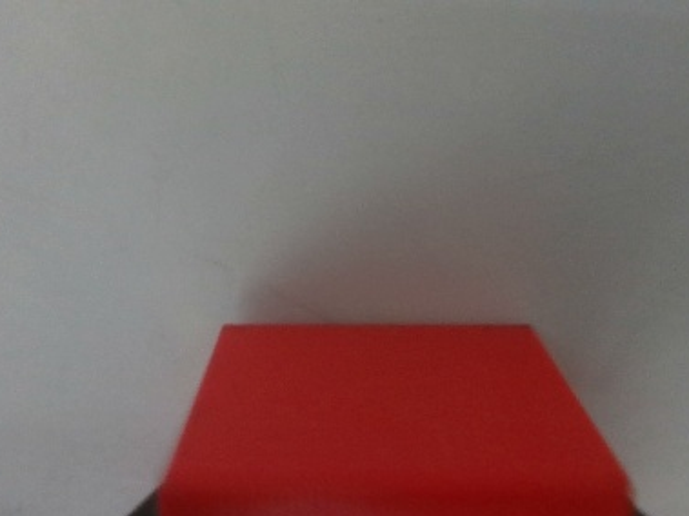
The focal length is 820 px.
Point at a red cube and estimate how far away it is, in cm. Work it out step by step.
Position in the image: (389, 462)
Opposite edges: (160, 489), (629, 489)
Apparent span = 629 - 160 = 469 px
Physical span ~ 5.0 cm
Depth = focal length * physical span / apparent span = 820 * 5.0 / 469 = 8.7 cm
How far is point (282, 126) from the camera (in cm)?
12.5
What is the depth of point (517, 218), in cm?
12.8
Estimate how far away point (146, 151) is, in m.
0.126
